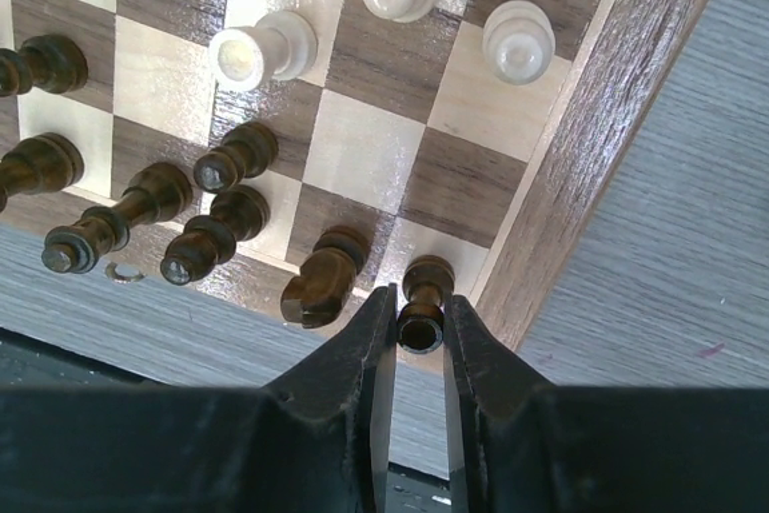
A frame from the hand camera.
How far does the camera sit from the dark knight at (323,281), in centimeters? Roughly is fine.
~14 cm
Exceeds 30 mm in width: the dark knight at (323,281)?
nope
